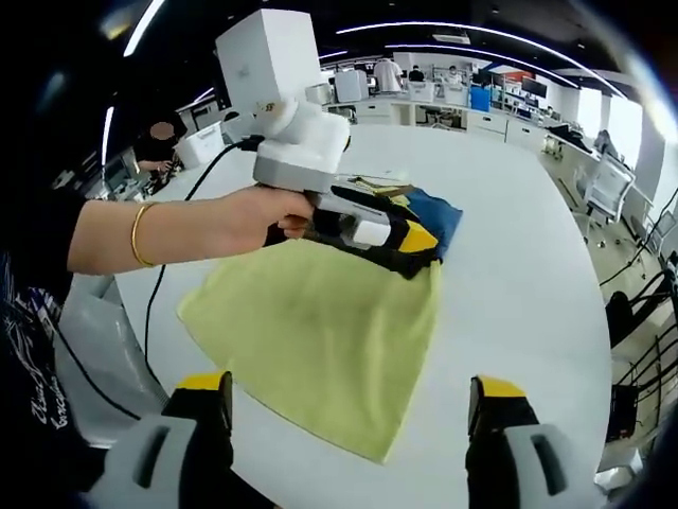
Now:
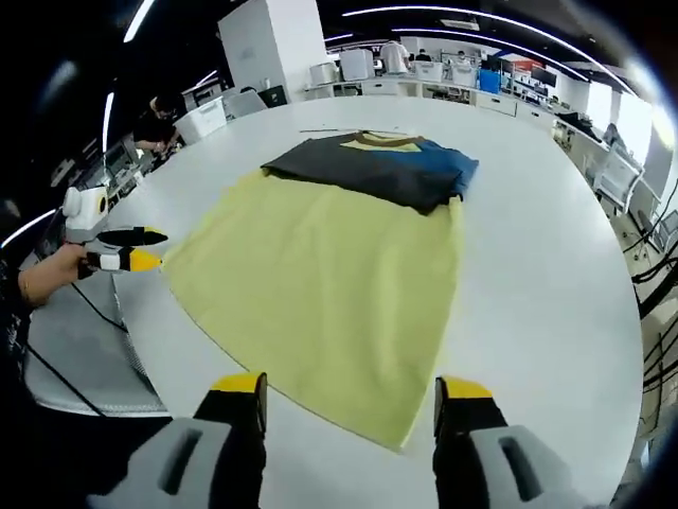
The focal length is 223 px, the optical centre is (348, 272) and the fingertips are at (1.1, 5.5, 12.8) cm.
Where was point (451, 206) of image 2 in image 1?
[432, 270]
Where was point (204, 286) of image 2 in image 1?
[225, 337]
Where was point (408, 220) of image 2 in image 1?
[395, 280]
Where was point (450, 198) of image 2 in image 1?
[431, 262]
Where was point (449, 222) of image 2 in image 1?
[429, 286]
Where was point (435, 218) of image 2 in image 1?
[417, 282]
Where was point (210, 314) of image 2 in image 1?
[233, 363]
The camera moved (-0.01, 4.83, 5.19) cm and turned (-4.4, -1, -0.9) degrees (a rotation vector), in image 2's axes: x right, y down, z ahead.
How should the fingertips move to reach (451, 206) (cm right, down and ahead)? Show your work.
Match in image 1: (432, 270)
Lens distortion: too large to triangulate
Estimated depth ≈ 21.6 cm
Right of the camera ≈ 11.2 cm
Down from the camera ≈ -7.2 cm
From the fingertips = (right, down, depth) - fingertips = (11.2, -7.2, 21.6) - (1.1, 5.5, 12.8) = (10.1, -12.7, 8.8) cm
Between the fingers? no
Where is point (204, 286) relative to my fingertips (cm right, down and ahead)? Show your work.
Match in image 1: (225, 337)
Lens distortion: too large to triangulate
Estimated depth ≈ 20.6 cm
Right of the camera ≈ -15.5 cm
Down from the camera ≈ 1.6 cm
From the fingertips = (right, down, depth) - fingertips = (-15.5, 1.6, 20.6) - (1.1, 5.5, 12.8) = (-16.6, -3.9, 7.8) cm
Between the fingers? no
